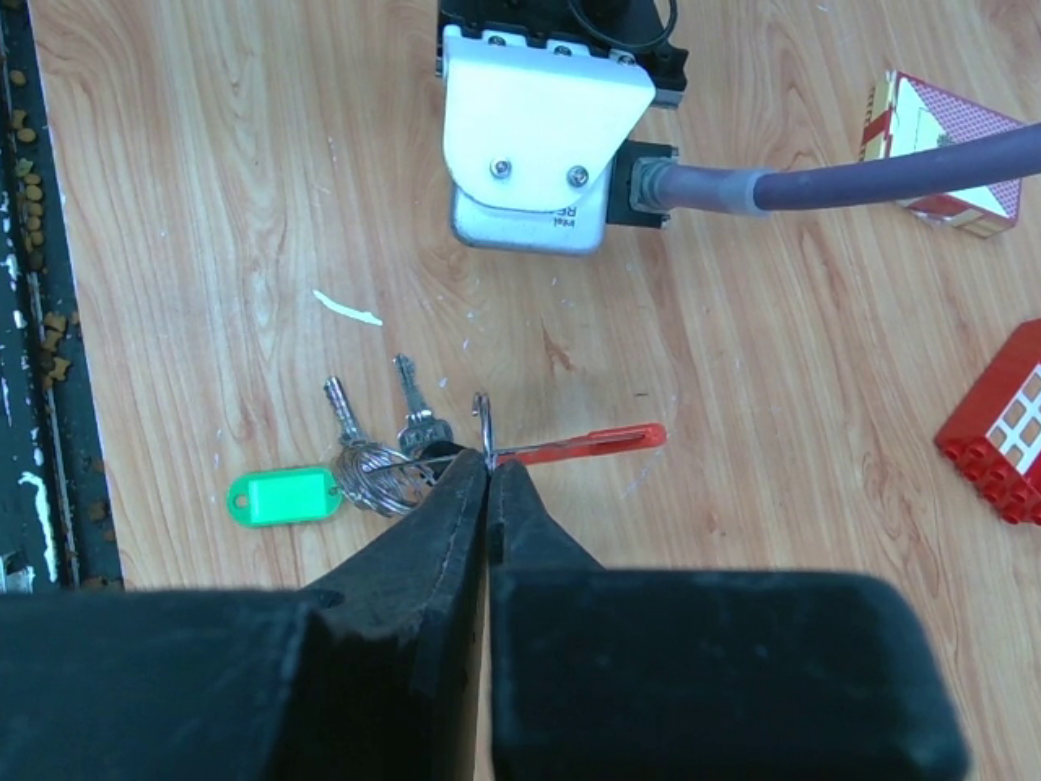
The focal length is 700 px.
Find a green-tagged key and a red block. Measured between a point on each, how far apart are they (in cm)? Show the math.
Green-tagged key: pixel (288, 495), depth ~ 29.5 cm
Red block: pixel (1040, 422), depth ~ 39.2 cm
Difference across the image ~ 39.4 cm
Depth difference = 39.2 - 29.5 = 9.7 cm
Straight-line distance = sqrt(difference across the image**2 + depth difference**2) = sqrt(39.4**2 + 9.7**2) = 40.6 cm
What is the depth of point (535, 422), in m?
0.331
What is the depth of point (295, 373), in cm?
31.0
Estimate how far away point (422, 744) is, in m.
0.062
